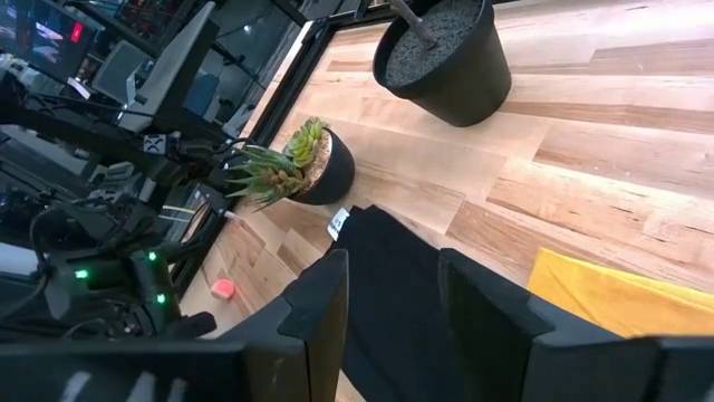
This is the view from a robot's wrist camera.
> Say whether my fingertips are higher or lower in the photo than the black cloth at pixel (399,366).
higher
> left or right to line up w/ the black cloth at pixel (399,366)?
right
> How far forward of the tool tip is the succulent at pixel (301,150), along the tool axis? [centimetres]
34.6
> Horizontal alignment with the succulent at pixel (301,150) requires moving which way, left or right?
left
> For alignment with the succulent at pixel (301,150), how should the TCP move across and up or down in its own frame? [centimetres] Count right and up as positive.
-8.8, -4.3
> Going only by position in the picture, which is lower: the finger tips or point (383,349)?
point (383,349)
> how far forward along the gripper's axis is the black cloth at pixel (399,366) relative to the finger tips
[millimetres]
140
